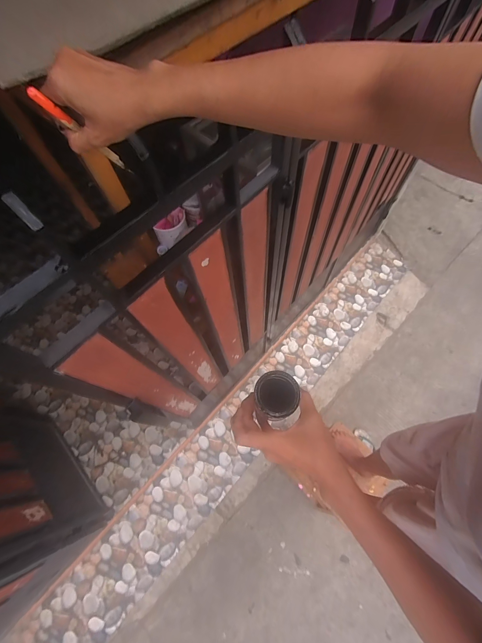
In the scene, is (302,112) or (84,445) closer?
(302,112)

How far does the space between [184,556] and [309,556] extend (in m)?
0.75

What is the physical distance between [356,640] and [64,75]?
2390 millimetres

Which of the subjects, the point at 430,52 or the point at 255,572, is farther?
the point at 255,572

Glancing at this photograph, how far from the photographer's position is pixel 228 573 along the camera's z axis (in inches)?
61.57

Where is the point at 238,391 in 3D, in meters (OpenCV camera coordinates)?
(-0.020, 0.503, 1.922)

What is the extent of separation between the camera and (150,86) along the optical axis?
25.4cm

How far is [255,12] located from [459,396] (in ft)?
7.81

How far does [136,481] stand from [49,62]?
6.362ft

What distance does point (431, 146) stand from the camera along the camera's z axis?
0.793 feet

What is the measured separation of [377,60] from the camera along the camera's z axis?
0.23m

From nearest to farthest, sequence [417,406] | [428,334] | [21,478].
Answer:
1. [21,478]
2. [417,406]
3. [428,334]

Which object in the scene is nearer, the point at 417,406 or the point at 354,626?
the point at 354,626

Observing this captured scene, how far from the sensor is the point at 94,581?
149.1 centimetres

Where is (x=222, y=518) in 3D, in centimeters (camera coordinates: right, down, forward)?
(-11.7, 122.1, 165.3)

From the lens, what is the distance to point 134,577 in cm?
154.1

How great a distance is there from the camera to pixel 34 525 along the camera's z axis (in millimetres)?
1119

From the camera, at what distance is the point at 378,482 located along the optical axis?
111.5 centimetres

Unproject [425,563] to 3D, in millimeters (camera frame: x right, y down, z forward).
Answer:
(192, 251, 278)

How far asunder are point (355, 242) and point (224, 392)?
161.8cm

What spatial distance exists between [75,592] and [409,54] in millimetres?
2426

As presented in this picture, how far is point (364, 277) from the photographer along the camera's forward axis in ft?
7.42

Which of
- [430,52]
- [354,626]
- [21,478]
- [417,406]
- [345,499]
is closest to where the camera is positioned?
[430,52]
